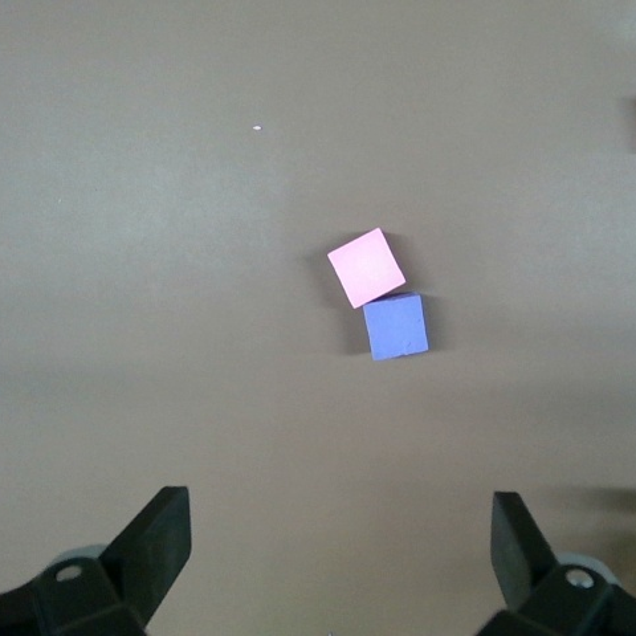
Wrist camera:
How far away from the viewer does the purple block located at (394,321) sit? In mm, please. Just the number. 529
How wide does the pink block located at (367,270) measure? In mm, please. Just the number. 59
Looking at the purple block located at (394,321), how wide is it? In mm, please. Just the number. 57
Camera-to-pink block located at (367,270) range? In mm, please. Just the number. 520
